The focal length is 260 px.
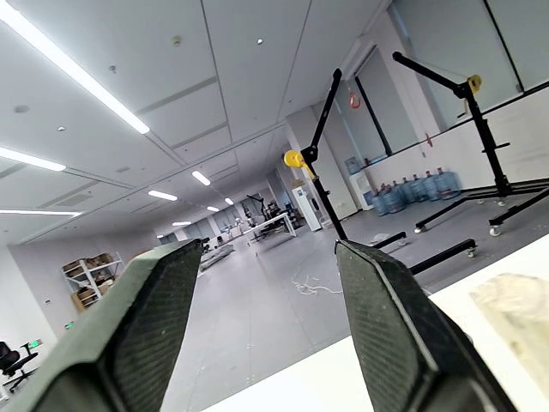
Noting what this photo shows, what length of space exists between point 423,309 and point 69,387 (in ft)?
0.233

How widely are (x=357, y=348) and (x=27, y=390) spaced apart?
0.265ft

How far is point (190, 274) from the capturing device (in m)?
0.088

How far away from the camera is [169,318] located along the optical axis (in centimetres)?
7.2

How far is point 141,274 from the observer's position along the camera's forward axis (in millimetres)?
65

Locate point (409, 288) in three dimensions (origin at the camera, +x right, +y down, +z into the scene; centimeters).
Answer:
(3.2, 1.5, 6.3)

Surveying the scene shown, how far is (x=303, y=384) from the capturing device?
17.05 inches

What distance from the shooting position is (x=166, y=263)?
70 millimetres

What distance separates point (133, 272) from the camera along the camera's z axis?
0.214ft

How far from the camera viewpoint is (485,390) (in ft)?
0.145

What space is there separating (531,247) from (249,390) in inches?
23.76

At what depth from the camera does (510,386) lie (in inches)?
11.10

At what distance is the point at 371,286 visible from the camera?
0.071m

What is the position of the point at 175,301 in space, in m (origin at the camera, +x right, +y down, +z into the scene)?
(-0.029, 0.022, 0.076)

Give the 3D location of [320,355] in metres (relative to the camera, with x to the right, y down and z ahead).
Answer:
(0.086, 0.245, 0.487)
